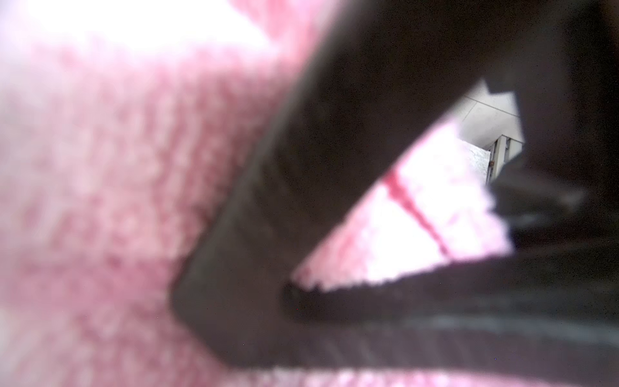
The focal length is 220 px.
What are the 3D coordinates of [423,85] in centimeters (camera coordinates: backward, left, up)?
(-2.9, -1.7, 1.5)

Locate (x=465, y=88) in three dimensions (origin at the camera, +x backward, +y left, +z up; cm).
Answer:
(-3.0, -2.3, 1.5)

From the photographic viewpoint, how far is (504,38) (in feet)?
0.095

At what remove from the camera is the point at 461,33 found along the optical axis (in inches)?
1.10

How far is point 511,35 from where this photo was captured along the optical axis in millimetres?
29

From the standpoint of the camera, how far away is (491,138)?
0.476 m

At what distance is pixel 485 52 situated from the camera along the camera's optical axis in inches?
1.14

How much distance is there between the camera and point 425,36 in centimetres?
2.8

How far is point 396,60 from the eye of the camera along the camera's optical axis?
29mm

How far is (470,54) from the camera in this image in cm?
2.9

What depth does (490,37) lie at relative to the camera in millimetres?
29

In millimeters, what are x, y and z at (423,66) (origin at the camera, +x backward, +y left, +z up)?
(-29, -16, 17)
